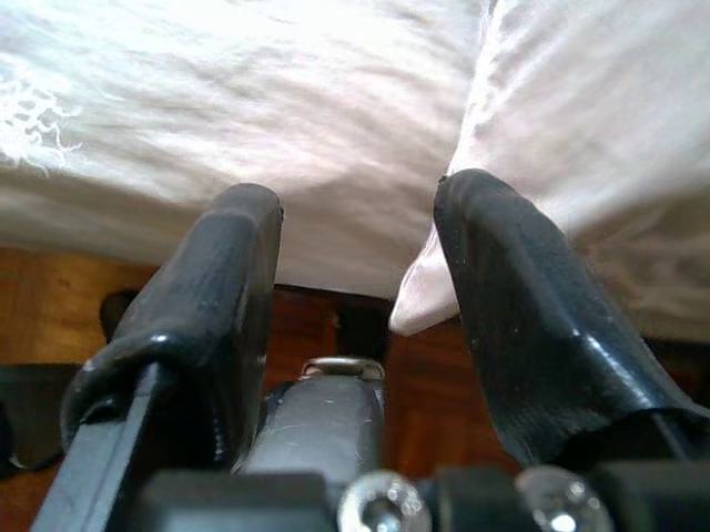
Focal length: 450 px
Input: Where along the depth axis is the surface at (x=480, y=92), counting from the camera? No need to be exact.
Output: approximately 8 inches
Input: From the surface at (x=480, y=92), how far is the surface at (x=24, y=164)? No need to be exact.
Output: approximately 10 inches
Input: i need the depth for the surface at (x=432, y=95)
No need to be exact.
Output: approximately 9 inches
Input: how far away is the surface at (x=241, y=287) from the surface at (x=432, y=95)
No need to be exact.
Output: approximately 8 inches
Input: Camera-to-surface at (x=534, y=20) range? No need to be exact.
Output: approximately 6 inches
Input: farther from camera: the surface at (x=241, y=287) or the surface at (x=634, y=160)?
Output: the surface at (x=634, y=160)
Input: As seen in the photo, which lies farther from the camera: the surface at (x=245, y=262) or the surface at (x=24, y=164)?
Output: the surface at (x=24, y=164)
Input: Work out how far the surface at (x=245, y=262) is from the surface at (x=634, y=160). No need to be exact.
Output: approximately 5 inches
